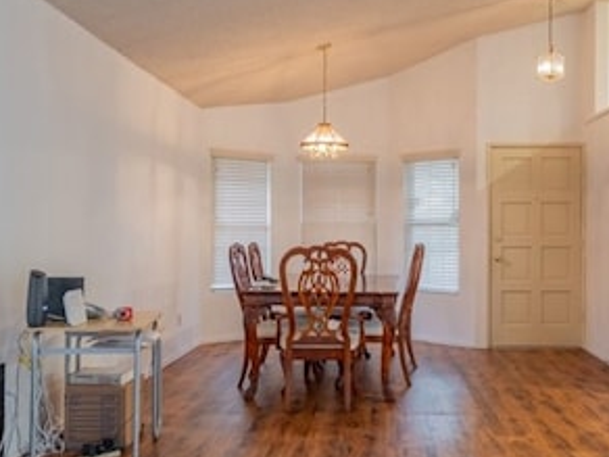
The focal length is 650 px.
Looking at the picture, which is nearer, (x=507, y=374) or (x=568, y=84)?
(x=507, y=374)

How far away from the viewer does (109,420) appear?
11.4 ft

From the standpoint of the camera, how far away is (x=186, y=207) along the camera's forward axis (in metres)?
6.20

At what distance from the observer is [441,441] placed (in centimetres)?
350

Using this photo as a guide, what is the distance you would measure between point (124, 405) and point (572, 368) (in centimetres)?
376

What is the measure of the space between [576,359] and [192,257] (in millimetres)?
3731

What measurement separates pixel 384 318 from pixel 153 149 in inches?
92.4

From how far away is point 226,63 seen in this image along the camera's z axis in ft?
17.6

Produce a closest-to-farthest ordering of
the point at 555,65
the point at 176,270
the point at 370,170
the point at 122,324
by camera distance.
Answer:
the point at 122,324 < the point at 555,65 < the point at 176,270 < the point at 370,170

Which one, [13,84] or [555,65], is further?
[555,65]

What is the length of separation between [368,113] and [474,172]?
1453mm

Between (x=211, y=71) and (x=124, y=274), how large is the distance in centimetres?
187

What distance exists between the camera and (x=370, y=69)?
6.70m

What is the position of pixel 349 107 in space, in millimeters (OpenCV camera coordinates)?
(516, -1333, 7137)

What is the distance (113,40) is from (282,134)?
9.40 ft

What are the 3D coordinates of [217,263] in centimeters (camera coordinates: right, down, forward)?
(-87, 37, 684)

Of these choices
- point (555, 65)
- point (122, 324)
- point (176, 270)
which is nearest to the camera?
point (122, 324)

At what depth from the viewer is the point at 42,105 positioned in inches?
144

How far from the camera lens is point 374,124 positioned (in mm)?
7167

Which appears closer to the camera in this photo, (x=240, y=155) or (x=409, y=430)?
(x=409, y=430)

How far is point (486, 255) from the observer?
633cm

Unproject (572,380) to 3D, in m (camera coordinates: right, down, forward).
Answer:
(2.12, 1.20, 4.92)

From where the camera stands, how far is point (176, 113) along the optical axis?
5935 mm
